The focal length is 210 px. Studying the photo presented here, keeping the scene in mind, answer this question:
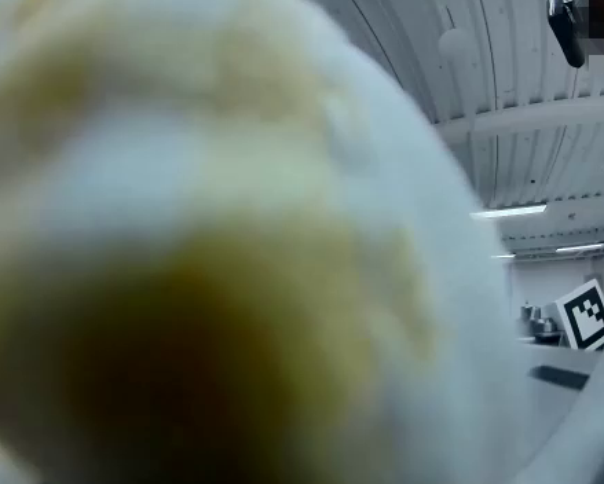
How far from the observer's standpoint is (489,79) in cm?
84.8

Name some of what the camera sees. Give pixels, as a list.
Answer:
- cloth (189, 267)

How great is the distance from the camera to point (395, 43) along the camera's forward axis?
90.8 cm

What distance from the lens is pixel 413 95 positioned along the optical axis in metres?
1.257

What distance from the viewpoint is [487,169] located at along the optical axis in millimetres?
1740

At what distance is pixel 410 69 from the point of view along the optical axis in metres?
1.056

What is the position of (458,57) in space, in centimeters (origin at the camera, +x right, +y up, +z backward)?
(103.9, 122.7, -81.7)

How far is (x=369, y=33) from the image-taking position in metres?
0.898

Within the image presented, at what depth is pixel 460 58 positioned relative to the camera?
0.822 m

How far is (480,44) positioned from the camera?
0.656 meters

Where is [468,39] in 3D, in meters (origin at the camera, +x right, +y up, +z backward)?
(1.010, 1.235, -0.658)
